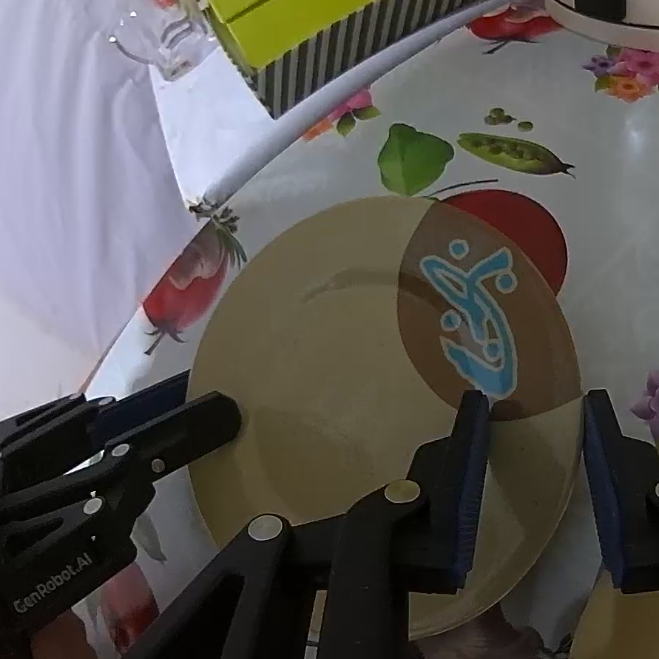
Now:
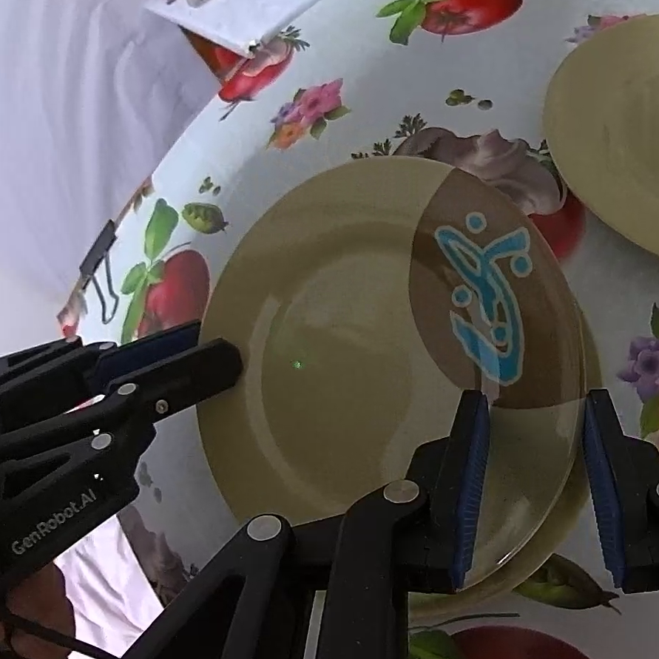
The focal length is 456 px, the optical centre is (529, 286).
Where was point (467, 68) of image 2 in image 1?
hidden
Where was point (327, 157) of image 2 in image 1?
hidden
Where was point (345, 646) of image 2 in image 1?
on the gripper
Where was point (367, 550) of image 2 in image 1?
on the gripper
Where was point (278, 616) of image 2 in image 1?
on the gripper
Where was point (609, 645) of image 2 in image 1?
out of view
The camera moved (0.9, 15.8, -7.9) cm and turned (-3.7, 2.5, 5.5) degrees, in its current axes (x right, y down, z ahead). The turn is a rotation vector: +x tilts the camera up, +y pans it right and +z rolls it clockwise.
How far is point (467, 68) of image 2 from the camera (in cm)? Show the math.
In image 1: hidden, so can't triangulate
Estimated depth: about 22.0 cm
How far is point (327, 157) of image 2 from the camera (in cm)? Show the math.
In image 1: hidden, so can't triangulate
Estimated depth: about 20.9 cm
